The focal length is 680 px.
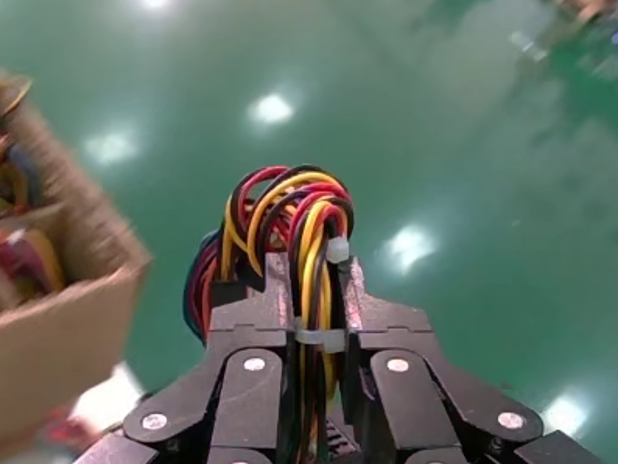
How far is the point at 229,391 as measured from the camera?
0.344ft

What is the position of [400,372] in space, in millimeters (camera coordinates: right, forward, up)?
(15, 112, -23)

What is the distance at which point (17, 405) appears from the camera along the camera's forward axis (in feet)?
1.659

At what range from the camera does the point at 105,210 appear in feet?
1.832

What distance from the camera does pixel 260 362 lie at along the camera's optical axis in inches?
4.48

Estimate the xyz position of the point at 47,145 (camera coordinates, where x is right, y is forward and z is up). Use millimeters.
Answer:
(-228, 582, 75)

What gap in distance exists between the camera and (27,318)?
457 mm

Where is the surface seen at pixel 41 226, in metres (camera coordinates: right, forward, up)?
(-0.224, 0.554, 0.004)

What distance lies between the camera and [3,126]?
1.946 feet

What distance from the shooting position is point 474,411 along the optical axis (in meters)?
0.104

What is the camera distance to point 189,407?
0.336ft

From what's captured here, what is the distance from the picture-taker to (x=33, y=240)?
0.501 m
